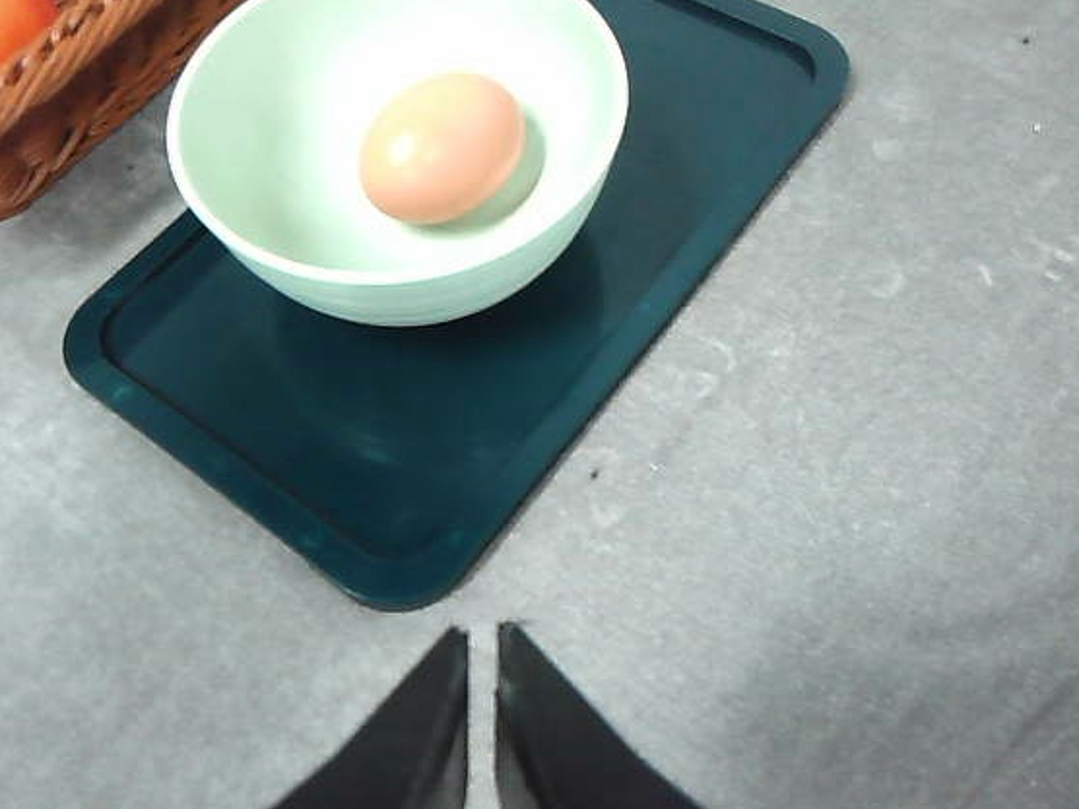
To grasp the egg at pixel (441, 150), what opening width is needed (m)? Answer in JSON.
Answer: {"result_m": 0.056}
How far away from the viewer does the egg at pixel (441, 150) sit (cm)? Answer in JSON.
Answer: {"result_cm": 27.3}
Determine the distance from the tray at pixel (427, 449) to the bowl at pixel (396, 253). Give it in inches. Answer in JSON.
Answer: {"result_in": 2.9}
